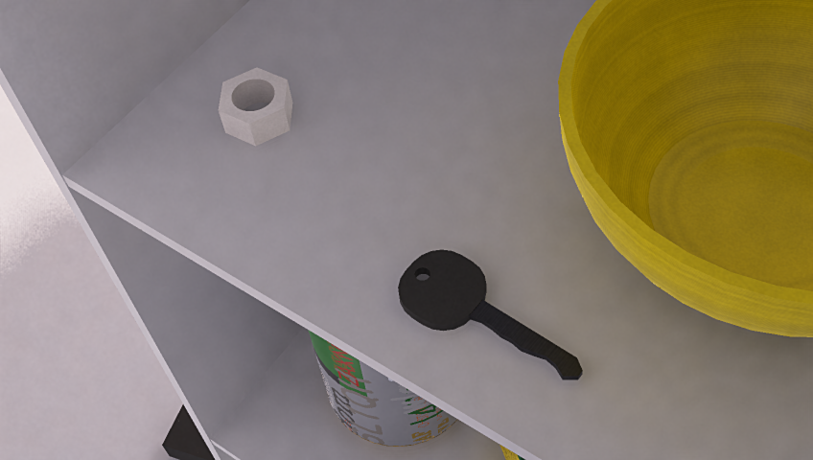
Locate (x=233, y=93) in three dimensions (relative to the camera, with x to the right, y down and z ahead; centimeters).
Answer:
(-5.1, -4.0, 29.7)

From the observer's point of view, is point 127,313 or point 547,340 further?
point 127,313

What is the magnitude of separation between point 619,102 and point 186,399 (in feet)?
0.760

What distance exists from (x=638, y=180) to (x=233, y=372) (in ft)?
0.757

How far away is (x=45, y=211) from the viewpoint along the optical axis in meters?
0.781

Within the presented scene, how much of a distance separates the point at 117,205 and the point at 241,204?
3.6cm

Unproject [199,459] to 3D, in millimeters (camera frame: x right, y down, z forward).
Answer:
(-130, 144, 638)

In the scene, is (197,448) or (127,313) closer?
(197,448)

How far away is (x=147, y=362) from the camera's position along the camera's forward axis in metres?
0.697

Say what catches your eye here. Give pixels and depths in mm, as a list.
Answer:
- nut [252, 94]: 304 mm

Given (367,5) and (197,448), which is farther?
(197,448)

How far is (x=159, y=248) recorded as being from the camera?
353 millimetres

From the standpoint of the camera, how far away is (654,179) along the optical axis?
27.3 centimetres

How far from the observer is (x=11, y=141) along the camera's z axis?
0.826m

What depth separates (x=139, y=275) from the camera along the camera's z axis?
350 mm

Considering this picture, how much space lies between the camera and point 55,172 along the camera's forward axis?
29.6cm

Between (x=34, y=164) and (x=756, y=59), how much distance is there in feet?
2.166

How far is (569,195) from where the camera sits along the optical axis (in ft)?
0.913
